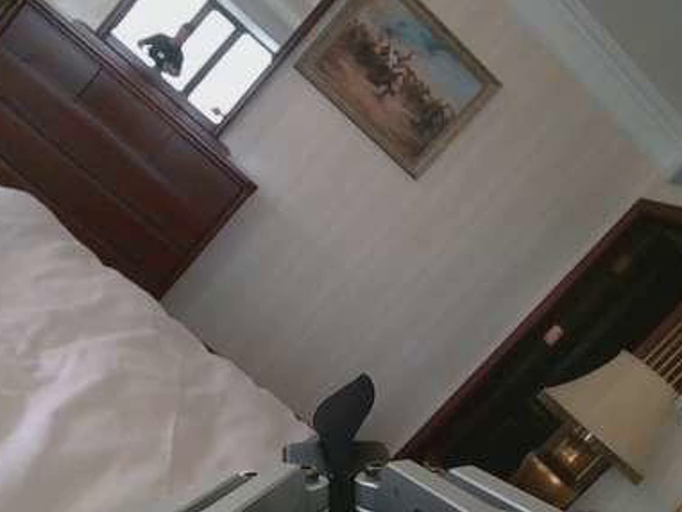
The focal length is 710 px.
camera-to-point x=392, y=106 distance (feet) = 11.3
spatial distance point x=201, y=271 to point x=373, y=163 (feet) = 3.2
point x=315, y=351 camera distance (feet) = 11.9
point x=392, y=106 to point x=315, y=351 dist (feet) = 4.2
